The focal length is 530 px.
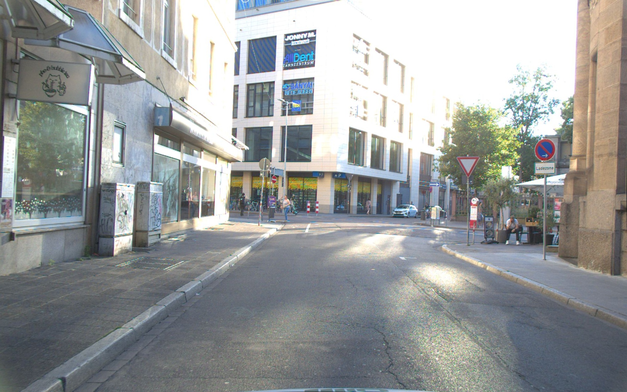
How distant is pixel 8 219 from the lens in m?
8.00

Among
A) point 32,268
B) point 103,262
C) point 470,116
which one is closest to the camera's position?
point 32,268

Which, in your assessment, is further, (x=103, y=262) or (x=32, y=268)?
(x=103, y=262)

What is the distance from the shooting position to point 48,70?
313 inches

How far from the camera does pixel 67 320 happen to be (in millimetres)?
5729

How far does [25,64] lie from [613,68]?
1175cm

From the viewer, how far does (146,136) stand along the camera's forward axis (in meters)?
13.9

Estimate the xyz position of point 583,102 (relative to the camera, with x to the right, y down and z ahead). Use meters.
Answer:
(7.74, -2.51, 15.39)

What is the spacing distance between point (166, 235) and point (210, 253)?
13.9 feet

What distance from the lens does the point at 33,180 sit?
10.8m

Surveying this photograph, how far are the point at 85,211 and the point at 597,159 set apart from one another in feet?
37.6

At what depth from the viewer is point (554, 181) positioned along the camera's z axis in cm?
2245

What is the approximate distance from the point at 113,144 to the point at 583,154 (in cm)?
1276

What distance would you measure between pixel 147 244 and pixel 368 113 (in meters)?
43.0

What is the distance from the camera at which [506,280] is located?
35.8 ft

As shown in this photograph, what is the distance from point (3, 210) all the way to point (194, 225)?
11873mm

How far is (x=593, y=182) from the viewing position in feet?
41.1

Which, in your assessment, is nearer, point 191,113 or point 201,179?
point 191,113

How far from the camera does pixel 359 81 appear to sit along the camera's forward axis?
172 ft

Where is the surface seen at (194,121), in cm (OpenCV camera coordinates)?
(-399, -218, 1694)

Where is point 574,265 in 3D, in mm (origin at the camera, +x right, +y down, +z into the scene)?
(6282, 1688, 12958)

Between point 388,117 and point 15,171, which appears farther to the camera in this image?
point 388,117

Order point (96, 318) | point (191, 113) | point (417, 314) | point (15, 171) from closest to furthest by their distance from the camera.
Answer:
point (96, 318)
point (417, 314)
point (15, 171)
point (191, 113)
